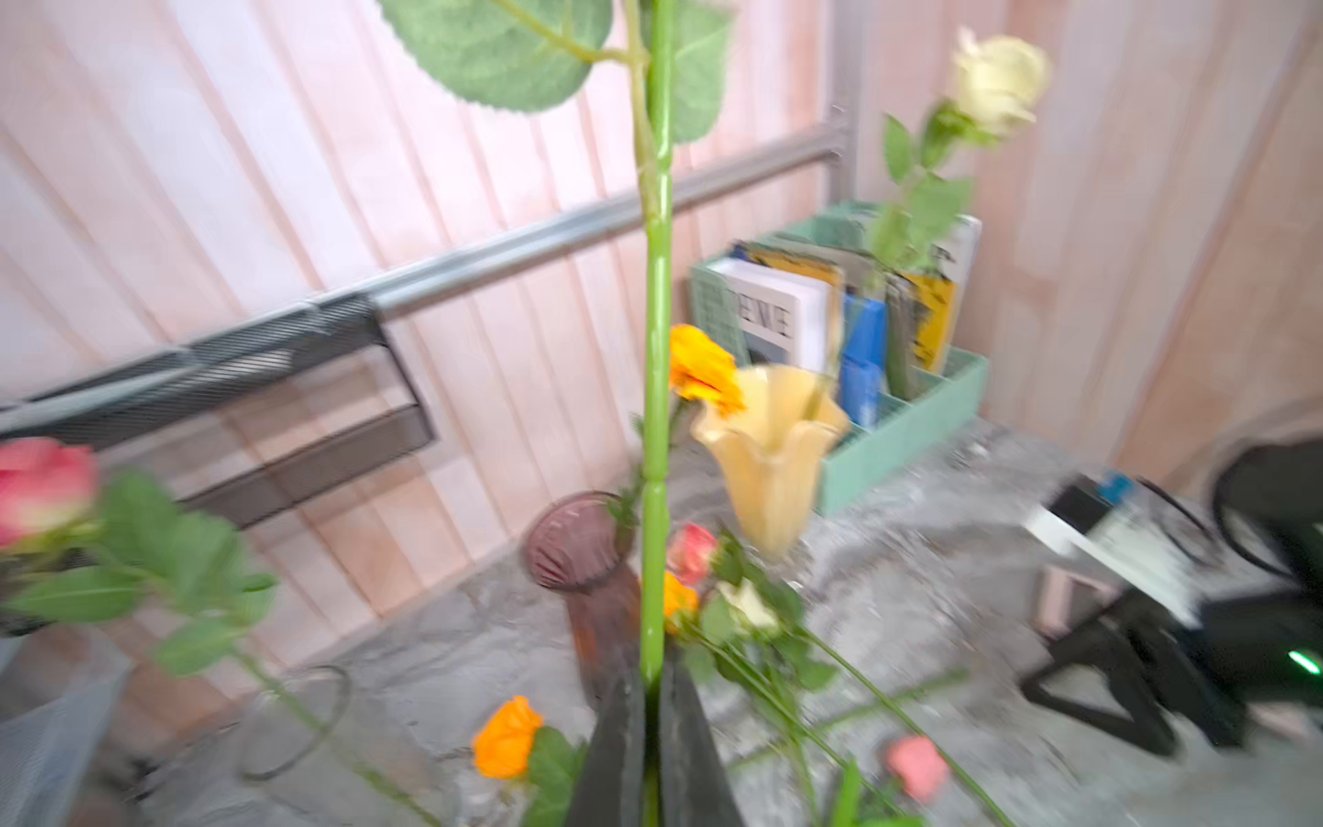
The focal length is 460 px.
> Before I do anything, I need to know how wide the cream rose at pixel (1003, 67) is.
6.9 centimetres
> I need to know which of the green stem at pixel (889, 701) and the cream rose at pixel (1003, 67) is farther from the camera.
the green stem
